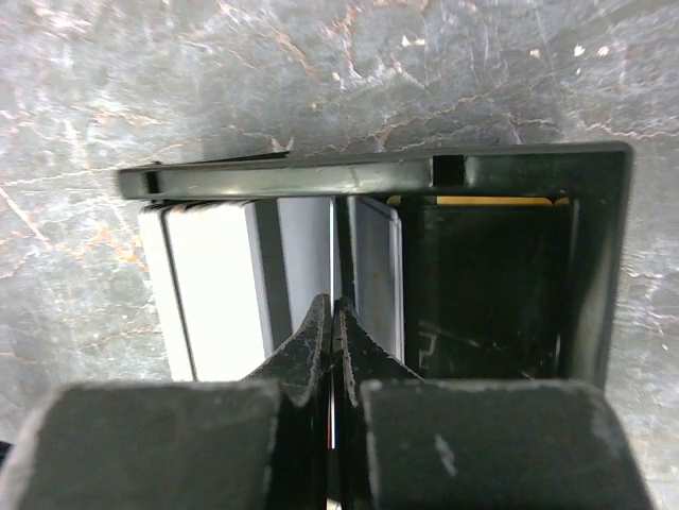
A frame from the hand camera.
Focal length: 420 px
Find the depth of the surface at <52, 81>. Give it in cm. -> 24.2 centimeters, roughly.
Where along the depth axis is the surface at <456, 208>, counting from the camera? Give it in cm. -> The camera is 13.9 centimeters from the surface at <456, 208>.
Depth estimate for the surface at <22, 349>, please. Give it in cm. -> Roughly 34.2 centimeters from the viewpoint.
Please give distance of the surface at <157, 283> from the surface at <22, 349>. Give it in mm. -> Looks like 263 millimeters.
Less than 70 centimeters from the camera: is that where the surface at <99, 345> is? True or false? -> True.
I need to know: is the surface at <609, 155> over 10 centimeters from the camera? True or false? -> False.
